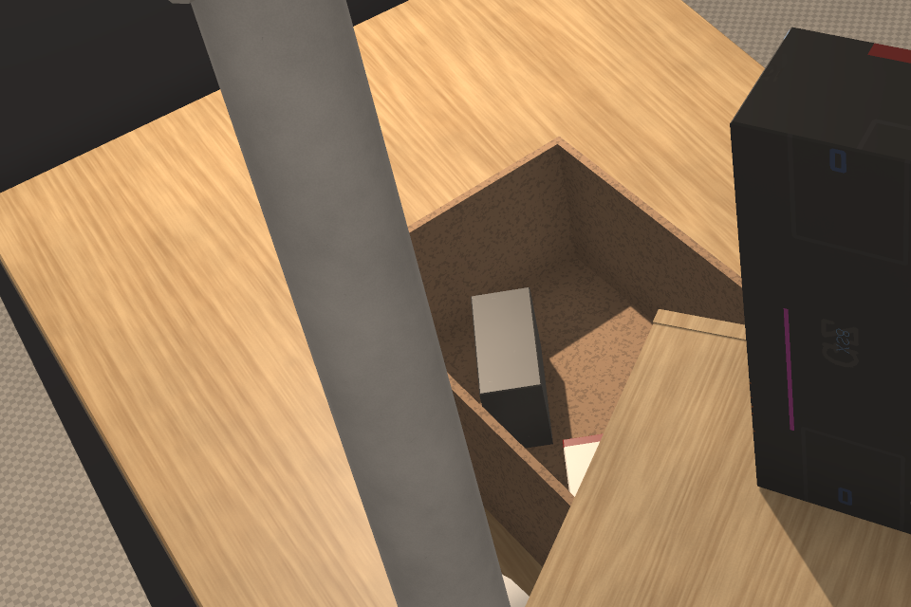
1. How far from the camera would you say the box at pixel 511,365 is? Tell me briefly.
About 4.2 ft.
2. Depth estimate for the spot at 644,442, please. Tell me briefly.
Around 2.7 ft.
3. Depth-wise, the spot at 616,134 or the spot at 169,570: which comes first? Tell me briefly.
I'd say the spot at 616,134.
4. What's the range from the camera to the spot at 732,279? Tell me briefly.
4.0 ft or so.
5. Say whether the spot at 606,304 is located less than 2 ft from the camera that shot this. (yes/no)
no
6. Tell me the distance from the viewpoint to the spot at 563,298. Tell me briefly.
That's 4.6 ft.
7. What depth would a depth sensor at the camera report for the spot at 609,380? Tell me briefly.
It's 4.4 ft away.
